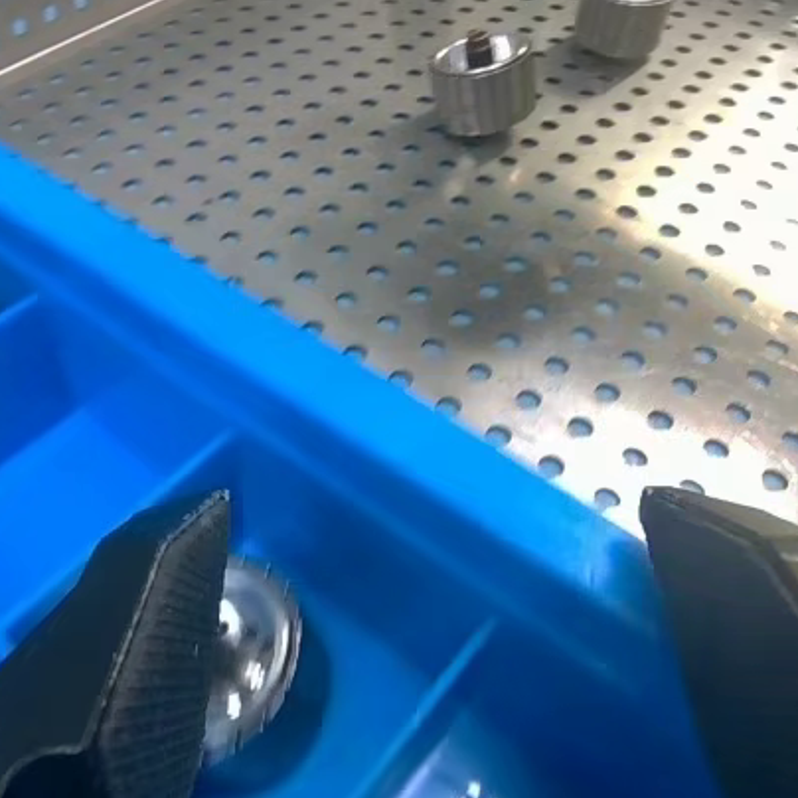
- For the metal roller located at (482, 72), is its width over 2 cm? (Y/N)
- Y
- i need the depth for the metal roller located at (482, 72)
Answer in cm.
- Along the camera's viewing axis, the metal roller located at (482, 72) is 25.0 cm out.
